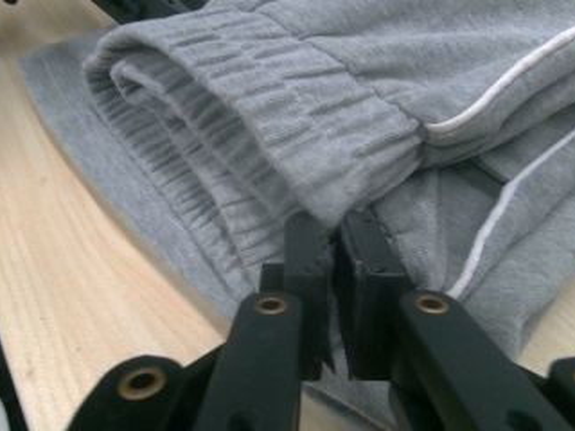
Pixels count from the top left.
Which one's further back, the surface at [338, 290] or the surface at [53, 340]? The surface at [53, 340] is the farther one.
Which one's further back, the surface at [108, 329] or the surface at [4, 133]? The surface at [4, 133] is the farther one.
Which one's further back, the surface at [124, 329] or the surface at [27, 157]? The surface at [27, 157] is the farther one.
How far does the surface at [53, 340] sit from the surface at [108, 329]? I get 2.0 cm.
